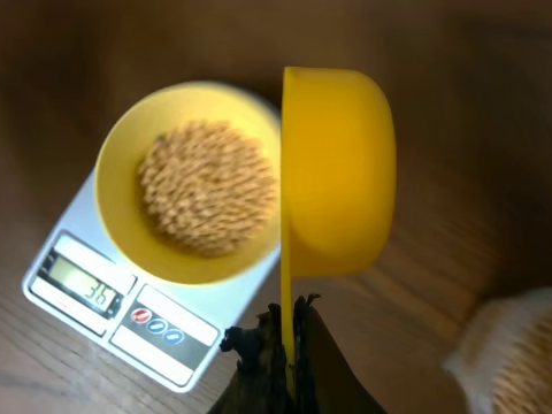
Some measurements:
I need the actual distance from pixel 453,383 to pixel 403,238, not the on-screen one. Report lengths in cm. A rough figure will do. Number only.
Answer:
13
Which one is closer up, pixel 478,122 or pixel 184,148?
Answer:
pixel 184,148
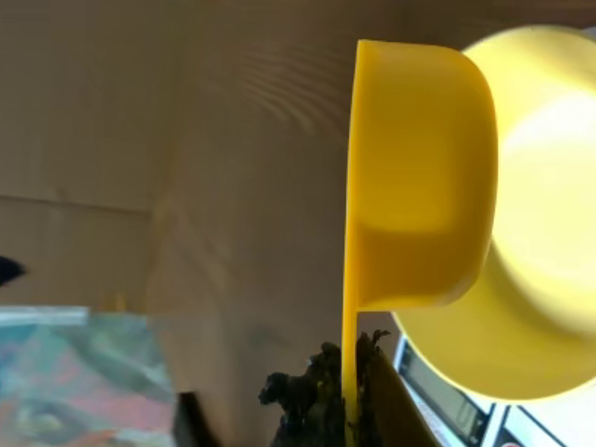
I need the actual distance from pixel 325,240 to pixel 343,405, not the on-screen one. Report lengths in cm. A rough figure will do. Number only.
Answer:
33
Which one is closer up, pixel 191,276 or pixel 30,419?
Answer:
pixel 191,276
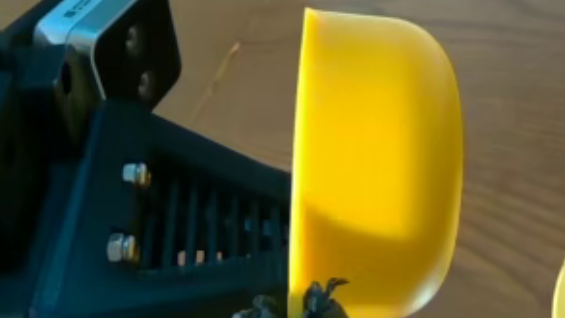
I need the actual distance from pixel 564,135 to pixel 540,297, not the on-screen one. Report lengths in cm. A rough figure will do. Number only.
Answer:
12
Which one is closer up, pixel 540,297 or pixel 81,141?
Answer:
pixel 81,141
